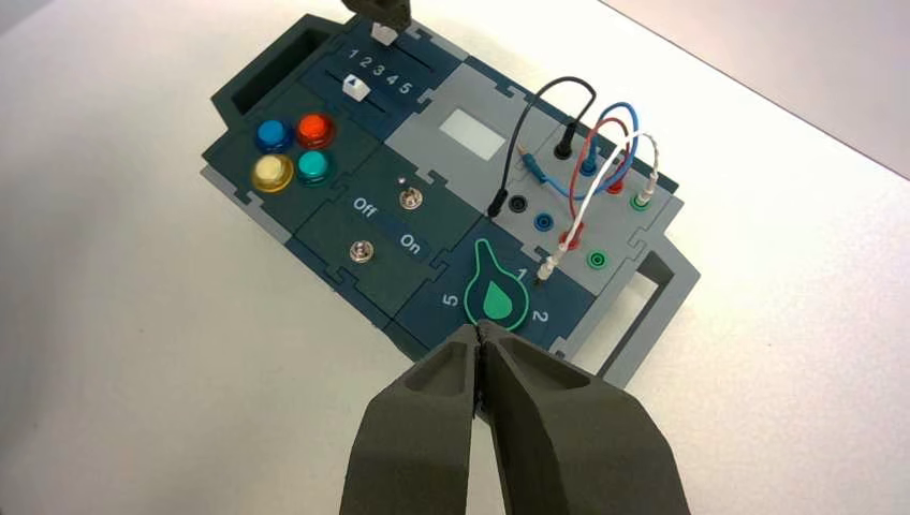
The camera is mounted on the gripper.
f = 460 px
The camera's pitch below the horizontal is 71 degrees.
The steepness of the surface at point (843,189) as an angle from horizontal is 0 degrees.
